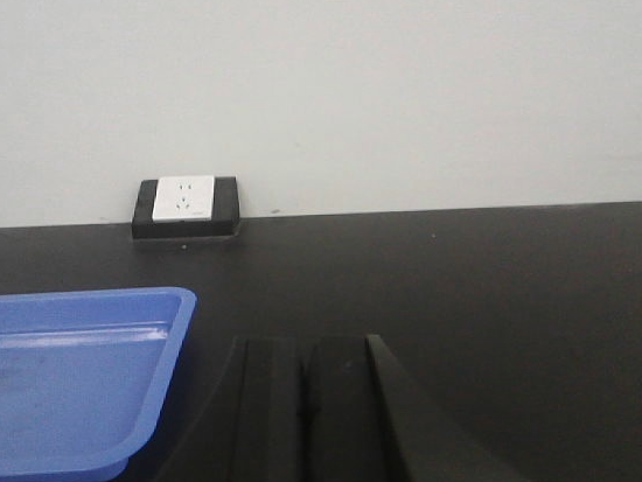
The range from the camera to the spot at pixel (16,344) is 53.7 cm.
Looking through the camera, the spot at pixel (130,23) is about 82.1 cm away.
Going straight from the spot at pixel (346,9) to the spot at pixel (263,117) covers 19.4 cm.
